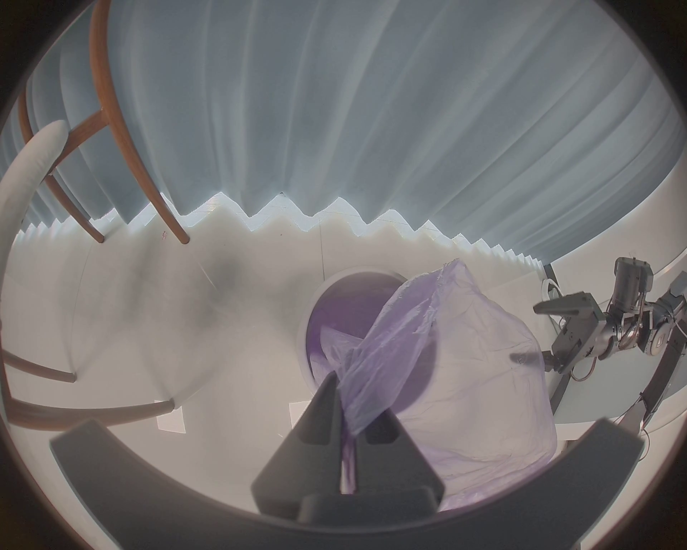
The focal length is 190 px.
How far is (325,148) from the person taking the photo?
1.137 feet

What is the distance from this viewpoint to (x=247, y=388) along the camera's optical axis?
351 mm

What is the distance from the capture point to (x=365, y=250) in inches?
24.18

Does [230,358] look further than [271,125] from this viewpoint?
Yes

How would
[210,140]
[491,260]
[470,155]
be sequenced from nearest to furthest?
[210,140], [470,155], [491,260]

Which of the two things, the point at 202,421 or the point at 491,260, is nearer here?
the point at 202,421

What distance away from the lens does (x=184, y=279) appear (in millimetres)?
390

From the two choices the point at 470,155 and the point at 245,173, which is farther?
the point at 470,155

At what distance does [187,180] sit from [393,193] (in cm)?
55.3

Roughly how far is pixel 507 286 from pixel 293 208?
47.39 inches

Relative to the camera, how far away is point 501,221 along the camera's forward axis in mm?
660

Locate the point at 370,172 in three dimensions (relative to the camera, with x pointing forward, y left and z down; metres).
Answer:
(0.492, -0.074, -0.297)

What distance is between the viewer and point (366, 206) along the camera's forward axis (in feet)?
1.87

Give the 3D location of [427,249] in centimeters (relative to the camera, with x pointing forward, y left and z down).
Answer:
(72.8, -34.2, -11.0)

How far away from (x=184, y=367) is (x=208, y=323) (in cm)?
12.1

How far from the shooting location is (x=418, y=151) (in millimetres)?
359

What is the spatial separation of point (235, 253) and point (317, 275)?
237 millimetres

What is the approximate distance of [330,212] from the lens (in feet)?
2.07

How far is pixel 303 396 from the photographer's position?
38.5 centimetres

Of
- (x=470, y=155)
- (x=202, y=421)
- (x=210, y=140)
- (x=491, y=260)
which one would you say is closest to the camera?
(x=202, y=421)

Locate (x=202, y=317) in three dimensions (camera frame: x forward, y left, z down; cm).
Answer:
(37.5, 34.3, 10.2)

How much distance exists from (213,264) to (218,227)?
123 millimetres

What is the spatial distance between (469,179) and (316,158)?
0.44 metres
